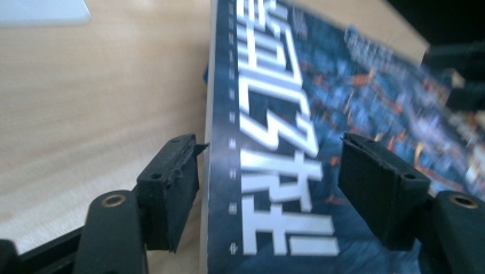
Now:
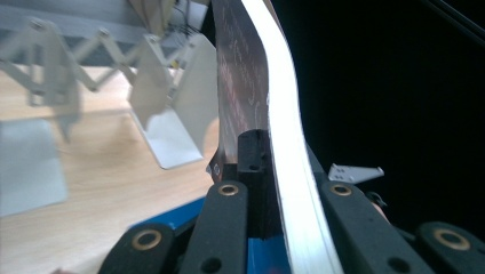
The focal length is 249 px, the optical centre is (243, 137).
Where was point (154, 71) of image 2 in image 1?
out of view
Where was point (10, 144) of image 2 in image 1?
out of view
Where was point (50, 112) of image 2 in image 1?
out of view
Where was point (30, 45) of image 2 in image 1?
out of view
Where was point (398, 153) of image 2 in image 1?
out of view
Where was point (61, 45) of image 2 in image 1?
out of view
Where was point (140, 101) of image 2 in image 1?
out of view
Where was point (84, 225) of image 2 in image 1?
[127, 63]
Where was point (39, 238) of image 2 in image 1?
[51, 71]
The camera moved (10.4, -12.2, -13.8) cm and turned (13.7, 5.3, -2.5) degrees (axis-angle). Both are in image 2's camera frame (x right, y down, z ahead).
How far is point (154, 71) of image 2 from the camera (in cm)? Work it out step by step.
Match in image 1: out of view, so can't triangulate
Depth by eye ≈ 35.4 cm
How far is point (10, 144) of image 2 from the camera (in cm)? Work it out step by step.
Match in image 1: out of view, so can't triangulate
Depth by eye ≈ 31.7 cm
